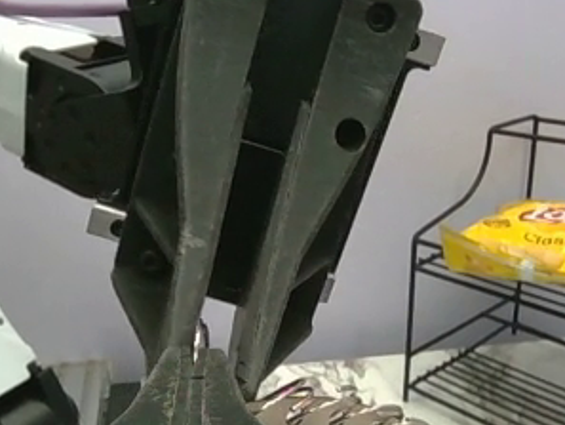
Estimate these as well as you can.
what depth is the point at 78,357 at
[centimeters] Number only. 80.5
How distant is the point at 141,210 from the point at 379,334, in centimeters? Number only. 65.9
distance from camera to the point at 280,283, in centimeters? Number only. 17.7
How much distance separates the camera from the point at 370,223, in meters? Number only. 0.801
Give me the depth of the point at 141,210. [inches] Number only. 8.5
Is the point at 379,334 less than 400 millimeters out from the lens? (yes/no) No.
